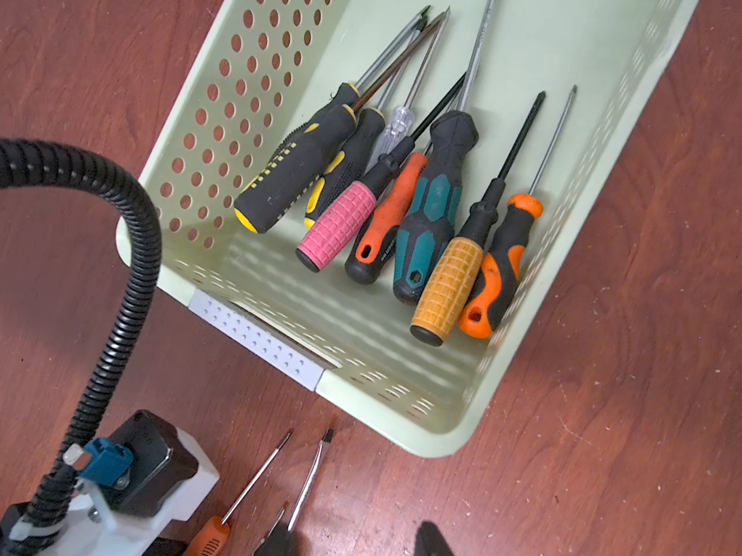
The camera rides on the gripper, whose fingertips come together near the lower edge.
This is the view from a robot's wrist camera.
To face the flat-blade screwdriver located at (424, 234) head-on, the hand should translate 1.3 inches to the right and 1.3 inches up.
The arm brings its fingertips to the pale green perforated plastic bin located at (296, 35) by translating the gripper 1.9 inches to the left, 5.3 inches up and 10.3 inches forward.
In the gripper's forward direction, the gap from the tips to the flat-blade screwdriver located at (424, 234) measures 6.2 inches.
